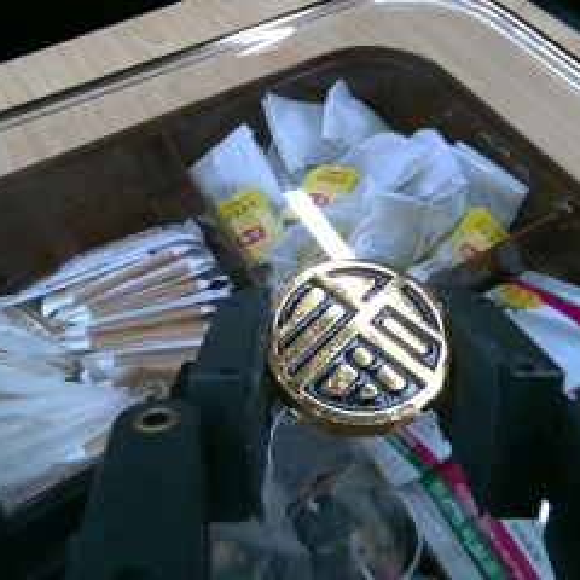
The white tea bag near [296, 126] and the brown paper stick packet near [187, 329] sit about 11.4 centimeters from each other.
